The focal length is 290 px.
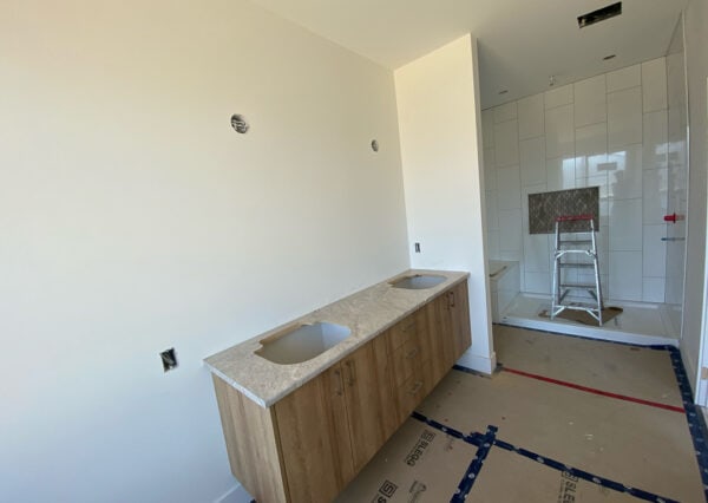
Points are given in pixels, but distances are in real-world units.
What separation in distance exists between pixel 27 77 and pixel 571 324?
13.2 ft

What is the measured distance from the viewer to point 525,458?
5.33ft

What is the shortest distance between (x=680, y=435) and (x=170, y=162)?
9.96 ft

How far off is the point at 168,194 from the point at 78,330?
614mm

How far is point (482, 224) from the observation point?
2252mm

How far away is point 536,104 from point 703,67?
1951 millimetres

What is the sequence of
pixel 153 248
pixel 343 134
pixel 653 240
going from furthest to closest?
pixel 653 240, pixel 343 134, pixel 153 248

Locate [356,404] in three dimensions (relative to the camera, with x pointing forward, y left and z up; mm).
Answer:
(1393, -14, -724)

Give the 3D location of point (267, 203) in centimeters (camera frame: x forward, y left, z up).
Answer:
(166, 49, 27)

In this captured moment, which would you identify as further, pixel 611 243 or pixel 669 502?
pixel 611 243

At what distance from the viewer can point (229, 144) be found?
150 centimetres

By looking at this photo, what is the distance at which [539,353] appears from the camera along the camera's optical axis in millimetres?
2637

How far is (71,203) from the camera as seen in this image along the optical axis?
3.51ft

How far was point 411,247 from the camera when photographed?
106 inches

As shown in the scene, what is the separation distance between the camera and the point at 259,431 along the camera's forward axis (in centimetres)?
114

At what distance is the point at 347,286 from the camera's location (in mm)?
2139

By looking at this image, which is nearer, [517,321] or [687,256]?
[687,256]

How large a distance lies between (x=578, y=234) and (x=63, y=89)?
4.41 m

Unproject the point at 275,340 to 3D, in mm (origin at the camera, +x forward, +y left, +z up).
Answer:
(1615, 431, -490)

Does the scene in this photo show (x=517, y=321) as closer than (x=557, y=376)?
No

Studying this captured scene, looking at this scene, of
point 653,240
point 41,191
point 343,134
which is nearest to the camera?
point 41,191

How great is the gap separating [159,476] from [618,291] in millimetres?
4376

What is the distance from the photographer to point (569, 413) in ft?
6.30
